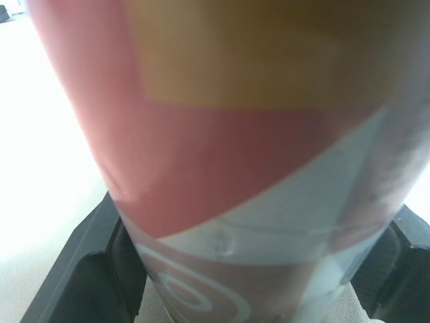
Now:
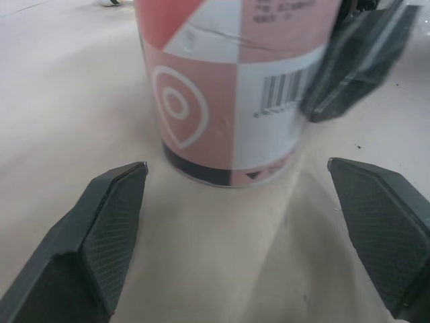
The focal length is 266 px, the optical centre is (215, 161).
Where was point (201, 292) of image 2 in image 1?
out of view
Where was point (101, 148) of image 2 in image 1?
out of view
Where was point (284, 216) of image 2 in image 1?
out of view
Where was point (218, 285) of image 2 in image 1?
out of view
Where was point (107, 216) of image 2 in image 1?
on the gripper
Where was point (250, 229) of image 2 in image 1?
out of view
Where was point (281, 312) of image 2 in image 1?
out of view
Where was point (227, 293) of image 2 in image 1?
out of view
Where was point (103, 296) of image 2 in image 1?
on the gripper
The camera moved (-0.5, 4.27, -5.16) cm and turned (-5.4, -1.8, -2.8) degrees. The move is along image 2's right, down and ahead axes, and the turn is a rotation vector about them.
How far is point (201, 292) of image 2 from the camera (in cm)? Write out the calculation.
Same point in image 1: out of view, so can't triangulate
Depth by eye ≈ 8.7 cm
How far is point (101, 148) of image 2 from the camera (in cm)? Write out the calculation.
Same point in image 1: out of view, so can't triangulate
Depth by eye ≈ 13.3 cm
